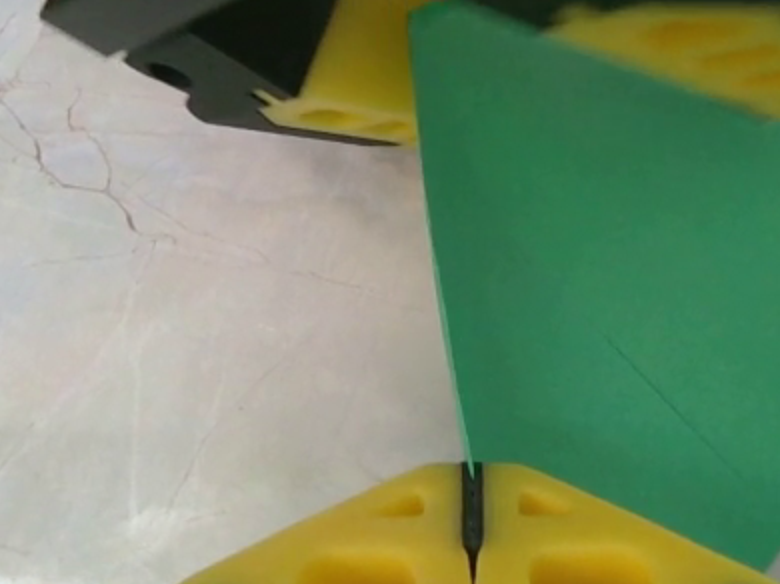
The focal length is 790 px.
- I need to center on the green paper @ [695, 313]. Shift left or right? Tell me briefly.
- To grasp the green paper @ [695, 313], the jaws have to slide right.
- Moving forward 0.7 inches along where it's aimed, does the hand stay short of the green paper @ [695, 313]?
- yes
